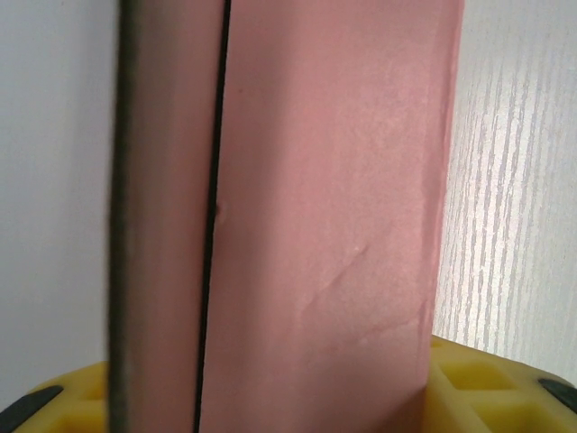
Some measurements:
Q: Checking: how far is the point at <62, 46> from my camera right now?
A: 16.6 cm
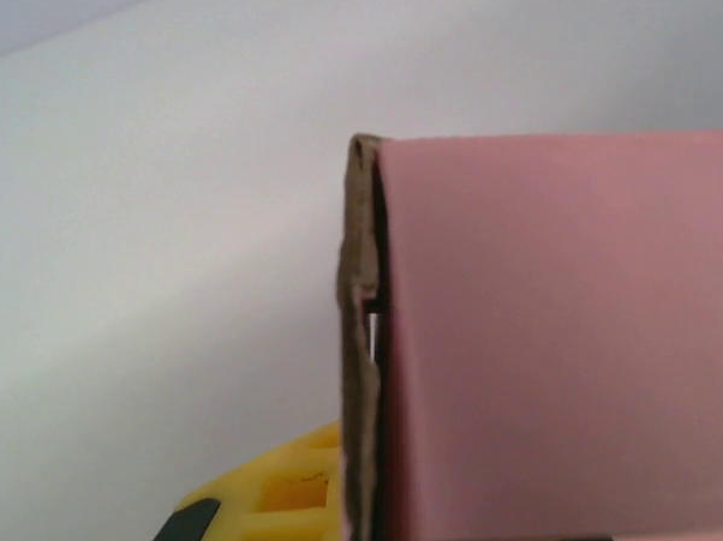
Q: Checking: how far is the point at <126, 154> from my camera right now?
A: 27.1 cm
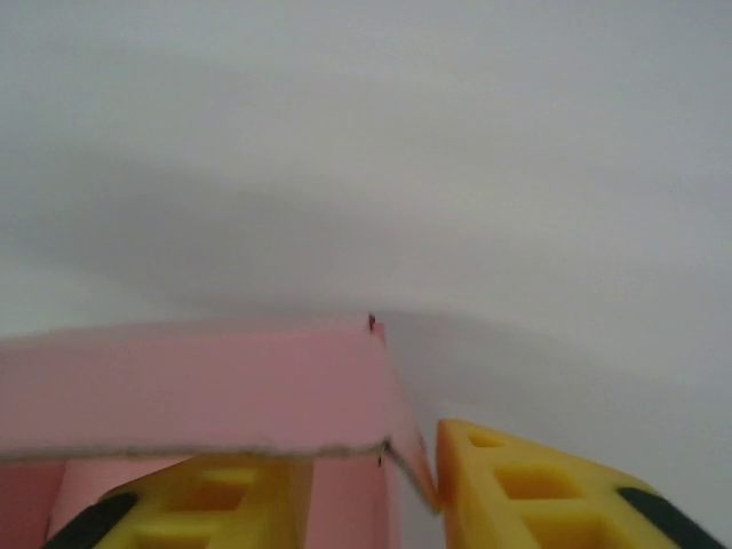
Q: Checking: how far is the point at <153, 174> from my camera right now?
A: 31.1 cm
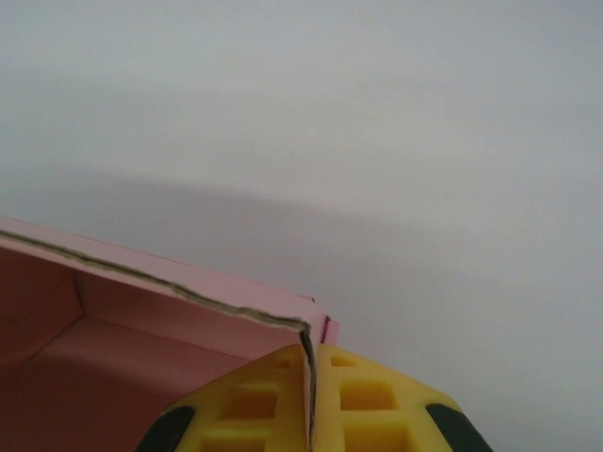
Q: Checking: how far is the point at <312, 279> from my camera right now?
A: 22.2 cm
